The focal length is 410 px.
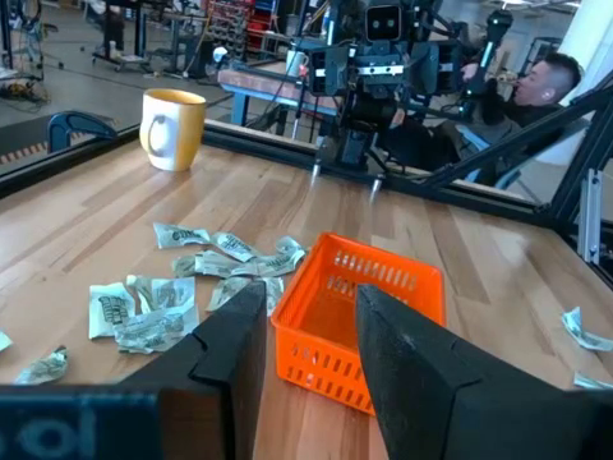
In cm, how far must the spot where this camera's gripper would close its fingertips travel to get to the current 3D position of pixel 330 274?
29.3

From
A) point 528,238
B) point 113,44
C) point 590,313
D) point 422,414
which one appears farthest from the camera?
point 113,44

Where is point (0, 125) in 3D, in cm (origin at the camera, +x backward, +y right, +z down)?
(-298.8, -233.9, -79.7)

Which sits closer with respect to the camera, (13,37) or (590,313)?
(590,313)

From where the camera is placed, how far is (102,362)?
270mm

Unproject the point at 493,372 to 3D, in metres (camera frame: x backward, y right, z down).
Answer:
(-0.065, 0.029, 0.022)

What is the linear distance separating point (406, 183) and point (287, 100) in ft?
3.874

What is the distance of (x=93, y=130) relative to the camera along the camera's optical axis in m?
0.614

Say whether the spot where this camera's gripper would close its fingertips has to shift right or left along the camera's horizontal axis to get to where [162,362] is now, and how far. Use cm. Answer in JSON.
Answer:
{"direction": "left", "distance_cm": 2.5}

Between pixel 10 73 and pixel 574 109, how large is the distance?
4.214m

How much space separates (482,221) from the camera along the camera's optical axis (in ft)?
2.306

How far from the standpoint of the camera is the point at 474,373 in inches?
2.53

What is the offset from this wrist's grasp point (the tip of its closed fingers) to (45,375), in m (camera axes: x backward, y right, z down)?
(-0.131, -0.163, 0.069)

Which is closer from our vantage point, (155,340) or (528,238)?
(155,340)

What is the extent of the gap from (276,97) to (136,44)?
3.405 m

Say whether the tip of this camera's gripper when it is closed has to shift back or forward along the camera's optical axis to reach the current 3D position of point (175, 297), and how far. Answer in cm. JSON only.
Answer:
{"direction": "forward", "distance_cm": 21.7}

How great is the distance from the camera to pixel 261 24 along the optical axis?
4151 mm

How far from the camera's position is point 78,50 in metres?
4.475

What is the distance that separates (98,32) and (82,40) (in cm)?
20.8

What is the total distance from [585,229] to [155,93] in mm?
712

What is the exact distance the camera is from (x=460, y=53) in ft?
1.689

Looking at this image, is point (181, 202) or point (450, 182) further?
point (450, 182)

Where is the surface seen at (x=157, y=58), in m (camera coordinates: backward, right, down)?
(-4.414, -1.629, -1.878)

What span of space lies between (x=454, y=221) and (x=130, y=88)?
13.680 ft

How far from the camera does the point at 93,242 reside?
0.393 metres

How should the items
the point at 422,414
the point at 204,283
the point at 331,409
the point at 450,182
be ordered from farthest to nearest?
1. the point at 450,182
2. the point at 204,283
3. the point at 331,409
4. the point at 422,414

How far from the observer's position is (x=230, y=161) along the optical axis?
0.692 metres
